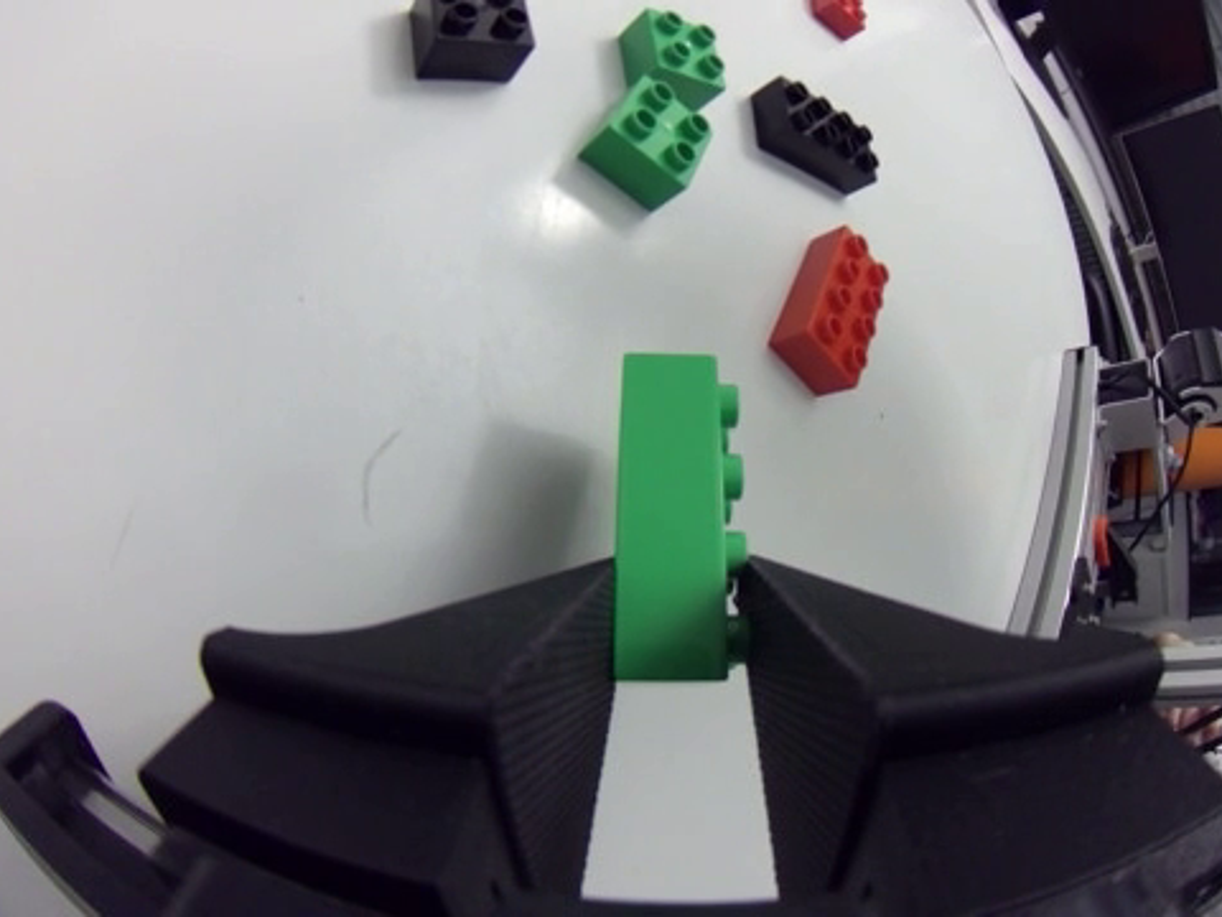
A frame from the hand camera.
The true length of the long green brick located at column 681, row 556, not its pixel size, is 2.5 inches.
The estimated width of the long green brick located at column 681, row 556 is 0.8 inches.
